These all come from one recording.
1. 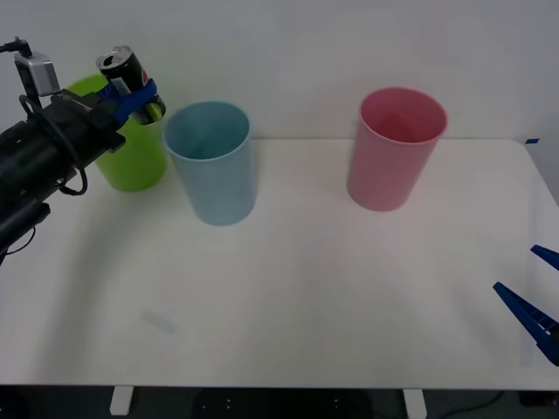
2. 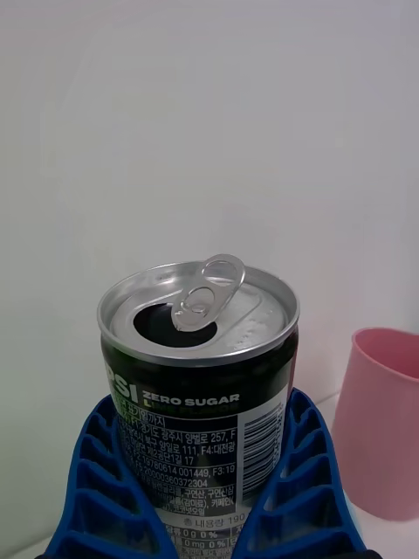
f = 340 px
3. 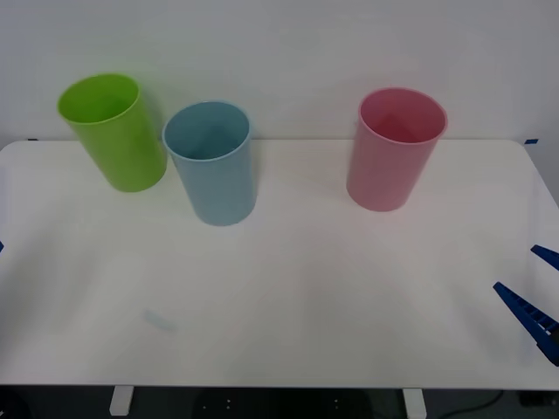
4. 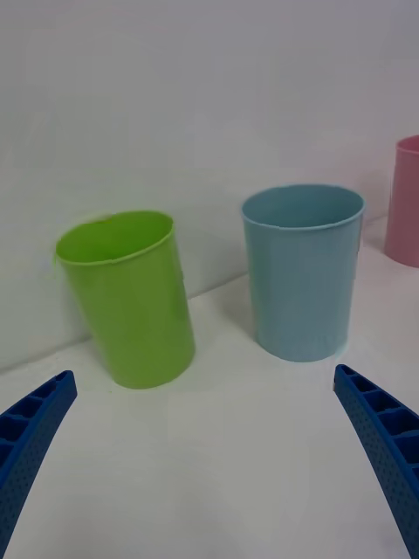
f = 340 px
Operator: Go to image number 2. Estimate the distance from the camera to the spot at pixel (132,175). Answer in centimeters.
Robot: 33.7 centimeters
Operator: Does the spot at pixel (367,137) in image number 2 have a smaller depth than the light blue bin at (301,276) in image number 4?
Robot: No
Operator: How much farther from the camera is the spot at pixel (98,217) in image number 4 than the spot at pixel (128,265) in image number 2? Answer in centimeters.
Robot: 19.2 centimeters
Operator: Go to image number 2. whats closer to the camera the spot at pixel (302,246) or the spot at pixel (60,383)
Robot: The spot at pixel (60,383)
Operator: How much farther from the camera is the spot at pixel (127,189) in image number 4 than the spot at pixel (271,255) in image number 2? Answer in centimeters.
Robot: 7.6 centimeters
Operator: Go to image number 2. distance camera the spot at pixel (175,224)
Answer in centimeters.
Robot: 38.1 centimeters
